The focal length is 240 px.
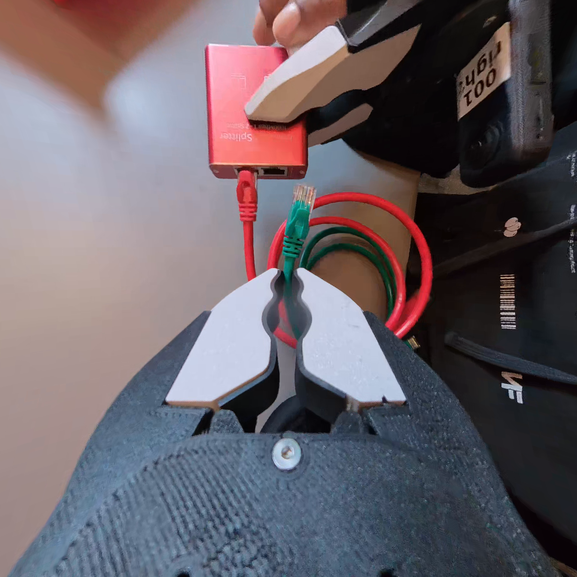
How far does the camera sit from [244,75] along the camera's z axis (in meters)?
0.134

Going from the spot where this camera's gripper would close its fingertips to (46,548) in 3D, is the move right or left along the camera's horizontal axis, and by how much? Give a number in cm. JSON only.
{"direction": "left", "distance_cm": 4.1}

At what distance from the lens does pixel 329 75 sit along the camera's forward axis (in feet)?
0.387

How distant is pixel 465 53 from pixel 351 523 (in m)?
0.234

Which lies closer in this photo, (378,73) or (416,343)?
(378,73)

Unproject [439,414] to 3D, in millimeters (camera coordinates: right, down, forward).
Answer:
(38, 32, 61)

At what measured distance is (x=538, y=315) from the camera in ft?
0.620

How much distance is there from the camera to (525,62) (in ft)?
0.433

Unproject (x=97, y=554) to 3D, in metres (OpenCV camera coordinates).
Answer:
(-0.030, 0.041, 0.038)

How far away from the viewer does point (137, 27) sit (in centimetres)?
19.6

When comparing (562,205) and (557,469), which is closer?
(557,469)

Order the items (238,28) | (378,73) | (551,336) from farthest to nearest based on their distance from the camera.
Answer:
1. (238,28)
2. (551,336)
3. (378,73)

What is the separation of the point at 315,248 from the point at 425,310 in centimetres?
12.5

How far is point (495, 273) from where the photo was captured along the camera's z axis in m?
0.217

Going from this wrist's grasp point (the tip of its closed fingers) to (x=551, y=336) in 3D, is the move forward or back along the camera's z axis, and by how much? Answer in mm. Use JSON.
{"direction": "forward", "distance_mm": 36}

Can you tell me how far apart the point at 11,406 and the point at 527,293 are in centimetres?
38.0

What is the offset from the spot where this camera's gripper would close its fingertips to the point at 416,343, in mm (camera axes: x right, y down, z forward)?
(126, 63, 93)

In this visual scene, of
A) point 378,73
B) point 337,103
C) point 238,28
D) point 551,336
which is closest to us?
point 378,73

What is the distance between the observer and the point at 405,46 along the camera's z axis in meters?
0.123

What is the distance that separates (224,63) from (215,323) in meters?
0.144

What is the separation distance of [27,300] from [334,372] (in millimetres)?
207

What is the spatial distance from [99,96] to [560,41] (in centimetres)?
30.5

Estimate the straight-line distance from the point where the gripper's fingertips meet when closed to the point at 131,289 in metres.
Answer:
0.122

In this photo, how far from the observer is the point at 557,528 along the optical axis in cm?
15.9

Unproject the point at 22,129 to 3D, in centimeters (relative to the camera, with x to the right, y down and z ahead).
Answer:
(-18.3, -10.9, 16.7)

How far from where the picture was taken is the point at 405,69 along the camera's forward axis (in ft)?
0.463

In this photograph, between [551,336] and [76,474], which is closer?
[76,474]
